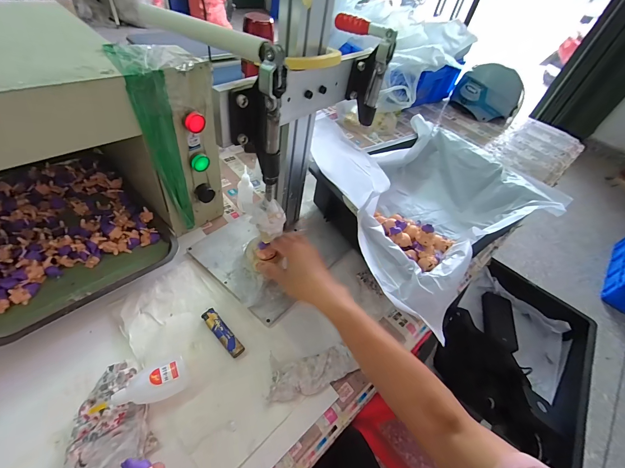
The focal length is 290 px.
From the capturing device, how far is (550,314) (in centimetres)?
75.0

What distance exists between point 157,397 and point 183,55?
43.1 cm

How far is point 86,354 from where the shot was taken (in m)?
0.381

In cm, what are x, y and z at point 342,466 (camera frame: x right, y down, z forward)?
(4.7, 36.1, 44.9)

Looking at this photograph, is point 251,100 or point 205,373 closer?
point 251,100

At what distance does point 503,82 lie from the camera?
1.035 m

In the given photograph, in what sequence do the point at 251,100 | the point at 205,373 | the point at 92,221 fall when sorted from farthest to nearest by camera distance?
the point at 92,221
the point at 205,373
the point at 251,100

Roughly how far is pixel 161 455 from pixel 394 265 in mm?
377

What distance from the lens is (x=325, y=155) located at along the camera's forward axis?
19.02 inches

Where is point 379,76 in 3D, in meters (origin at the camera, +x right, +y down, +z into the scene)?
(0.098, -0.230, 0.420)

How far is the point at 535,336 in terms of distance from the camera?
751 mm

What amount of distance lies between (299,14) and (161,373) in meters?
0.443

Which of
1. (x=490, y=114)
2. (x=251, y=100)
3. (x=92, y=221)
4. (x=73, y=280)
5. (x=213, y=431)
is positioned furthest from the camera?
(x=490, y=114)

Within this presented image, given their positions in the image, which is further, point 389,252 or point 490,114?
point 490,114

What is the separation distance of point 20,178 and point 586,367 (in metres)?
1.182

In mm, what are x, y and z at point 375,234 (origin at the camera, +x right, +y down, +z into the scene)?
(102, 0, 469)

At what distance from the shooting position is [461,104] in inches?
41.22

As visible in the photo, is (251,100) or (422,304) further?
(422,304)

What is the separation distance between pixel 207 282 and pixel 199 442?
0.716ft

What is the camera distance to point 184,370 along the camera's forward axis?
36.1 centimetres

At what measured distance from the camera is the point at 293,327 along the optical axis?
1.477ft

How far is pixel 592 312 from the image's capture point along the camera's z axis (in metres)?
1.399

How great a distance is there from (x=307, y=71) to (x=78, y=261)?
44.1 cm
